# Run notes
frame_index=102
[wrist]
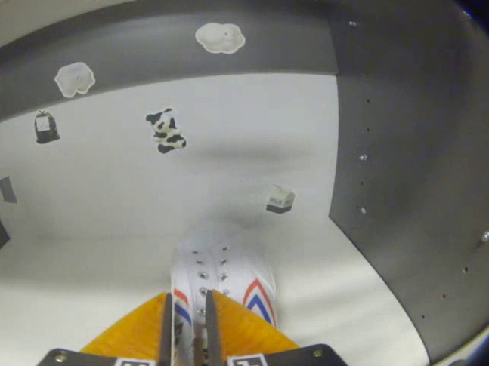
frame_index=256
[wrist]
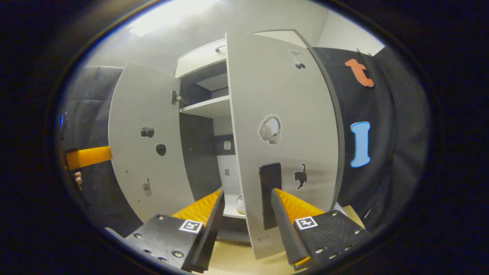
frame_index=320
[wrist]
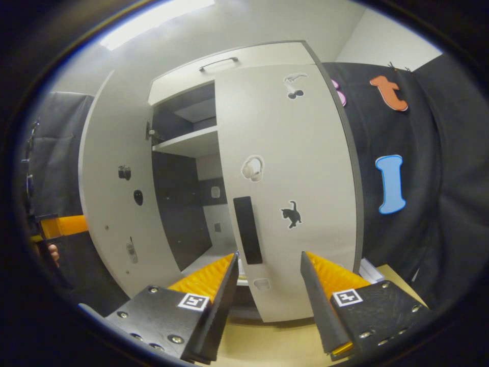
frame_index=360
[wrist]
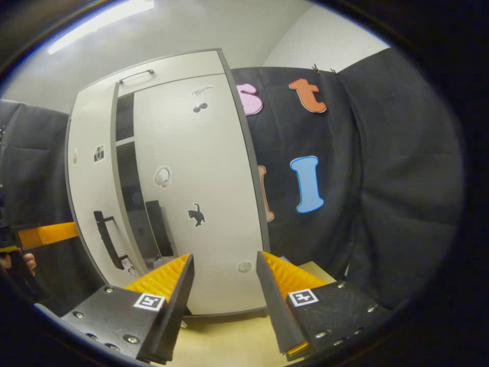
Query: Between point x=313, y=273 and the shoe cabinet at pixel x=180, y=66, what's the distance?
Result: 107.8 centimeters
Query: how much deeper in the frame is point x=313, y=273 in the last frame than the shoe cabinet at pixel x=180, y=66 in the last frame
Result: 33.3 centimeters
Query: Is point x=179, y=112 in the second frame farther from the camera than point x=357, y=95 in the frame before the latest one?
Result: Nope
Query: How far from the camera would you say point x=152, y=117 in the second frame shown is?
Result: 27.7 centimeters
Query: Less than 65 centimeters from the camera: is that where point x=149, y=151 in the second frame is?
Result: Yep
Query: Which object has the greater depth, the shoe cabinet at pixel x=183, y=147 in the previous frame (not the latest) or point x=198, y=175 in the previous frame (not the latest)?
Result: Point x=198, y=175 in the previous frame (not the latest)
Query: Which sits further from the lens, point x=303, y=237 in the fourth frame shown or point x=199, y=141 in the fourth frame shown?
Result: Point x=303, y=237 in the fourth frame shown
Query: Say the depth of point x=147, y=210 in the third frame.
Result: 37.4 centimeters
